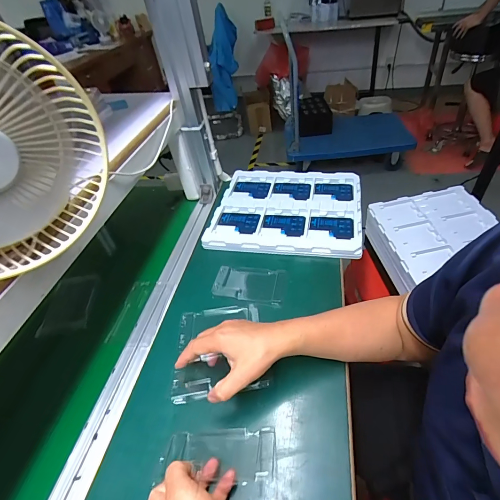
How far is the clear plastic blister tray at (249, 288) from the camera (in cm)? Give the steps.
Endpoints: (214, 280), (285, 289)
Actual span ≈ 13.1 cm
Span in the image = √((285 − 214)² + (289 − 280)²) = 72 px
Focal length ≈ 320 px
Distance = focal length × actual span / span in the image = 320 × 13.1 / 72 = 58.2 cm
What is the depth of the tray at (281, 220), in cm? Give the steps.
Endpoints: (201, 236), (363, 241)
Actual span ≈ 36.1 cm
Span in the image = √((363 − 201)² + (241 − 236)²) = 162 px
Distance = focal length × actual span / span in the image = 320 × 36.1 / 162 = 71.3 cm
